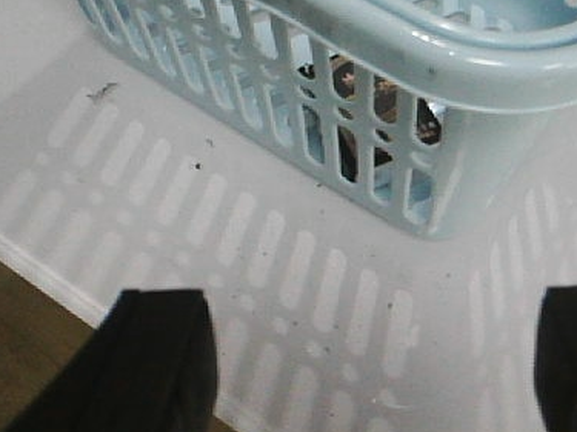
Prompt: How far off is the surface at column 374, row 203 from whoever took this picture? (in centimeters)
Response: 37.3 cm

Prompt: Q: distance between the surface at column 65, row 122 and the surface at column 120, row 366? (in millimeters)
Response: 352 mm

